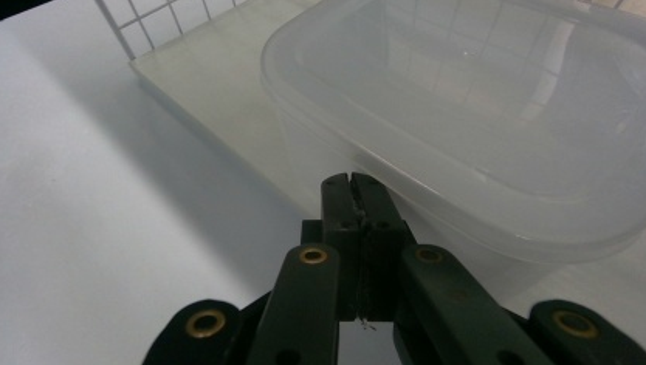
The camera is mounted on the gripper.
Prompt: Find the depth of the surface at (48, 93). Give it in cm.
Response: Its depth is about 23.5 centimetres.

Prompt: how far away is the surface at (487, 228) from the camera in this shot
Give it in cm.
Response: I'd say 7.5 centimetres.

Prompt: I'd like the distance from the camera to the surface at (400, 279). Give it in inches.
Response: 2.9 inches from the camera.

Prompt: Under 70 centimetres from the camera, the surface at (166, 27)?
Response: yes

